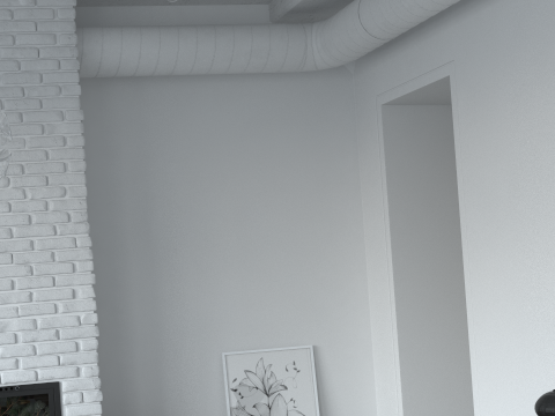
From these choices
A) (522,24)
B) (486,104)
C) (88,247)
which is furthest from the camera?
(88,247)

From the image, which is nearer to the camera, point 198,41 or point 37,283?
point 37,283

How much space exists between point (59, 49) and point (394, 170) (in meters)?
2.32

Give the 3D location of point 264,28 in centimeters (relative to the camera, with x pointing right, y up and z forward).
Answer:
(-9, 114, 662)

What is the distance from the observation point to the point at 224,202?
6917 millimetres

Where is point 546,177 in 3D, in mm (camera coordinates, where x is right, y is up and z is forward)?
(1283, 142, 5117)

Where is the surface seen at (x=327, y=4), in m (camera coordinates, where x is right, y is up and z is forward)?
(0.31, 1.30, 6.72)

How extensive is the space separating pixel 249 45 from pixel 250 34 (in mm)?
78

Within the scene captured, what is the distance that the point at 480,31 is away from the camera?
5642 millimetres

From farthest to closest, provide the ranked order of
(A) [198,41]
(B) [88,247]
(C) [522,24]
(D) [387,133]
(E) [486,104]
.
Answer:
(D) [387,133]
(A) [198,41]
(B) [88,247]
(E) [486,104]
(C) [522,24]

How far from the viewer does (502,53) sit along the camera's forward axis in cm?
544

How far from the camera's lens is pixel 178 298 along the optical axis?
6.76 m

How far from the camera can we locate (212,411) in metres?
6.77

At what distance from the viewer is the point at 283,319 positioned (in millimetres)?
6979

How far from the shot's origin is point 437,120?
7.00 metres

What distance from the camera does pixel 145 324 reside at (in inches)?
263

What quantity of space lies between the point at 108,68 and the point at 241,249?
1.52m

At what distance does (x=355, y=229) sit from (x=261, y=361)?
3.71 feet

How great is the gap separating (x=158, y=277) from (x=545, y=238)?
2628 millimetres

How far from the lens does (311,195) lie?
7.11m

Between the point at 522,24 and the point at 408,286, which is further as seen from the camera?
the point at 408,286

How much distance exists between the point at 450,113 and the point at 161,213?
204cm

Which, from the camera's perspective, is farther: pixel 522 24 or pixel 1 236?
pixel 1 236
